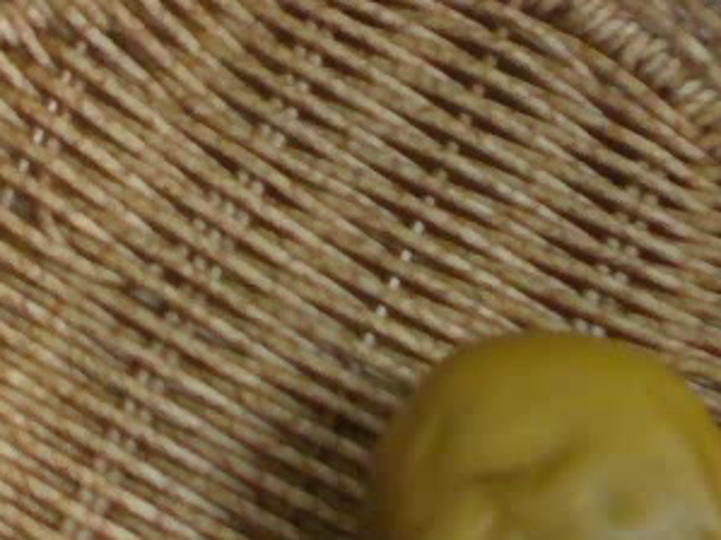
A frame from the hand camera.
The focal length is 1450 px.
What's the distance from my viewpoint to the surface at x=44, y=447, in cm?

23.5 centimeters.

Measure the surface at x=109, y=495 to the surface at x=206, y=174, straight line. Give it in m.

0.056 meters.

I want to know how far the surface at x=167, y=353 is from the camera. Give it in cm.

23.9 centimeters.

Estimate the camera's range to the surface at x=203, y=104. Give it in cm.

24.7 centimeters.

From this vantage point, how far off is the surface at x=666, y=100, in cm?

25.0 centimeters.

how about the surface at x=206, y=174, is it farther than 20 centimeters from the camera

Yep.

